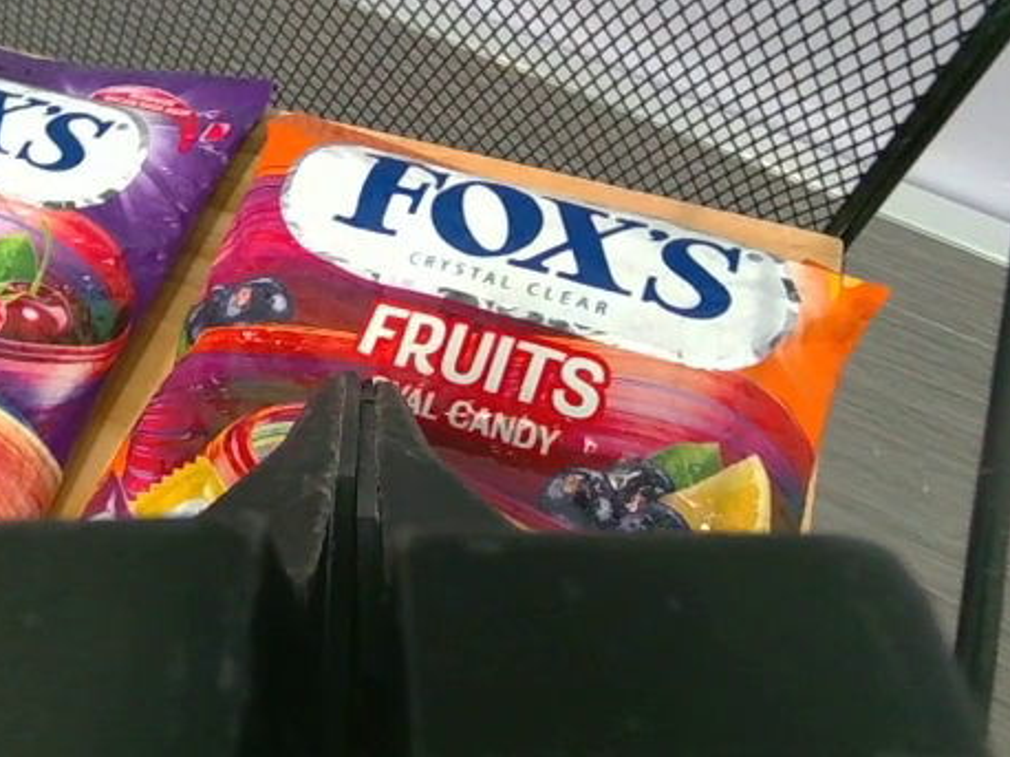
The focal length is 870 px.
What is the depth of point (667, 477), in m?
0.132
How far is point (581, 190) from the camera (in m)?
0.171
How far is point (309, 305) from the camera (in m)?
0.152
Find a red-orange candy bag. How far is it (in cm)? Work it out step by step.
Pixel: (618, 371)
Edges: (190, 314), (815, 459)
Apparent size = √((815 − 190)² + (459 − 314)²) = 642 px
True size ≈ 10.9 cm
Depth = focal length × true size / apparent size = 870 × 10.9 / 642 = 14.8 cm
